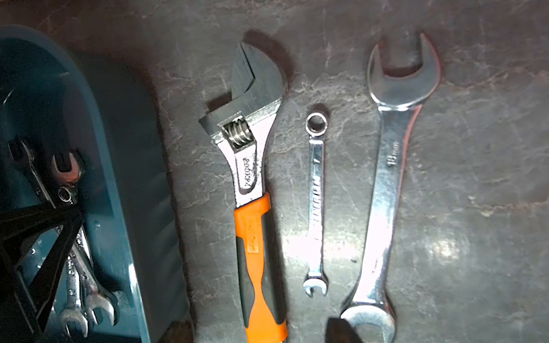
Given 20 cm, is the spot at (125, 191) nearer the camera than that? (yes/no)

Yes

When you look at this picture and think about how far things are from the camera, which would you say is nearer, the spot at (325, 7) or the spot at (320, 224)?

spot at (325, 7)

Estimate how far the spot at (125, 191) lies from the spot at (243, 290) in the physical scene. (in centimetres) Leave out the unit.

9.7

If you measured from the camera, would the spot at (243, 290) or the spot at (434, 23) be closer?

spot at (434, 23)

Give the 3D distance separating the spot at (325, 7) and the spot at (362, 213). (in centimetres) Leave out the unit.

11.1

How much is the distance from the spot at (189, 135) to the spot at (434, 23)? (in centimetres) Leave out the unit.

15.1

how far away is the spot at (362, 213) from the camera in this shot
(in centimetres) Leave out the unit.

19.9

